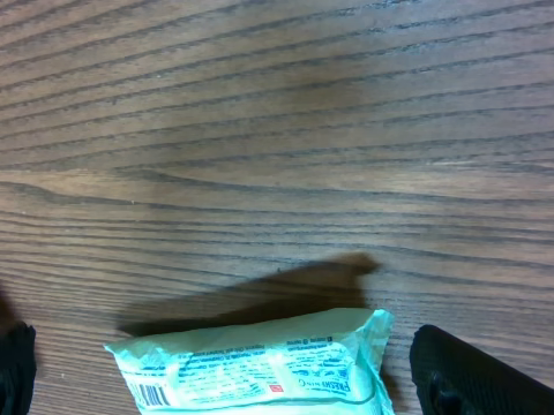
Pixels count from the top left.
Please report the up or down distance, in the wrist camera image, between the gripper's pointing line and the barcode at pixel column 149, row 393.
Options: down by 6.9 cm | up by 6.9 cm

down by 6.9 cm

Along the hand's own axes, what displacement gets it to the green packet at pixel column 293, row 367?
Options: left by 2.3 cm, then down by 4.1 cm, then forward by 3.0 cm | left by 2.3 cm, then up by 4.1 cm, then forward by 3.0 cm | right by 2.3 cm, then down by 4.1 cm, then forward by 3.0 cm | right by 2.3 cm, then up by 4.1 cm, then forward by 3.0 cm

right by 2.3 cm, then down by 4.1 cm, then forward by 3.0 cm

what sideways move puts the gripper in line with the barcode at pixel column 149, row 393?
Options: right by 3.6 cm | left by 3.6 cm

left by 3.6 cm

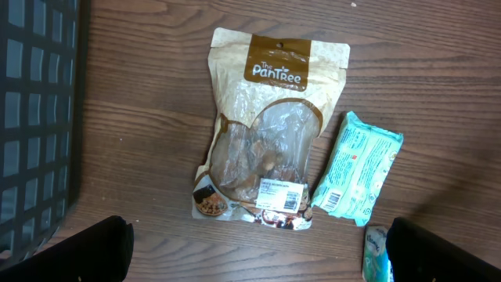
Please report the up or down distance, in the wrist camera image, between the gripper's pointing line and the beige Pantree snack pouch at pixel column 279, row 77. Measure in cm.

up by 1.3 cm

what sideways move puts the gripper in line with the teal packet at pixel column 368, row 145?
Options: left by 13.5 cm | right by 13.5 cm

right by 13.5 cm

